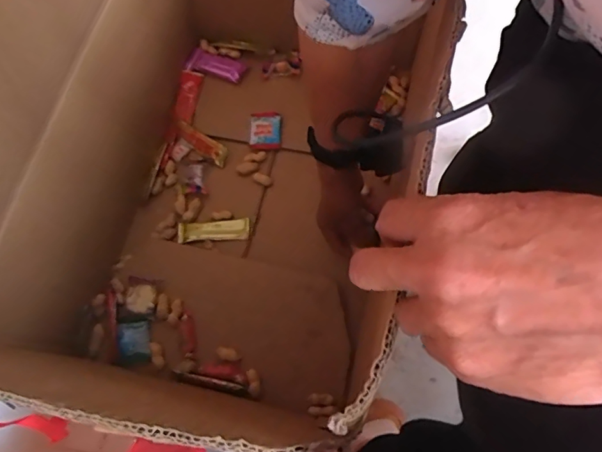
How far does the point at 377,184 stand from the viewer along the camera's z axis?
70.2 cm

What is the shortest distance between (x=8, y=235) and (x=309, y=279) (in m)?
0.35

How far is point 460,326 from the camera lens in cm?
17.9

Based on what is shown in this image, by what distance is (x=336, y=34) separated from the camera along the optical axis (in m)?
0.34

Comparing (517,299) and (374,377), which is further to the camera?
(374,377)

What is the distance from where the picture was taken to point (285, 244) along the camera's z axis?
0.67 meters

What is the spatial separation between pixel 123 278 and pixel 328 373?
0.31m

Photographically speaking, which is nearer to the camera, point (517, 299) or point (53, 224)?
point (517, 299)

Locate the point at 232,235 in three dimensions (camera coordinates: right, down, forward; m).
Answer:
(-0.101, 0.015, 0.698)

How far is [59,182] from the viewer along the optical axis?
1.759 ft

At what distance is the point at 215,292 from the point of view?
65.0 cm

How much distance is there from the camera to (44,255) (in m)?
0.54

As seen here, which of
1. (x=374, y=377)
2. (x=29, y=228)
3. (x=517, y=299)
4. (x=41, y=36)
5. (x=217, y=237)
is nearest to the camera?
(x=517, y=299)

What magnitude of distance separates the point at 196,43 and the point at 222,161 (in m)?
0.20

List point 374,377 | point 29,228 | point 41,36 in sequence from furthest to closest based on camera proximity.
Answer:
1. point 29,228
2. point 41,36
3. point 374,377

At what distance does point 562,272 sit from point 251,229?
1.827 ft

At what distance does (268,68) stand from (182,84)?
14.0 centimetres

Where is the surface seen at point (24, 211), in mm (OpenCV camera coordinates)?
(-286, -15, 490)

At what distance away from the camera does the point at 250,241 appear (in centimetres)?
68.2

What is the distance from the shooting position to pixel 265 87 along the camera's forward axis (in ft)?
2.50

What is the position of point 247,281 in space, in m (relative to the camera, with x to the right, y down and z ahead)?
(-0.074, 0.076, 0.654)

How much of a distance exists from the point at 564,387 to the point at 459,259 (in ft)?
0.19

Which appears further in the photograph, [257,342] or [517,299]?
[257,342]
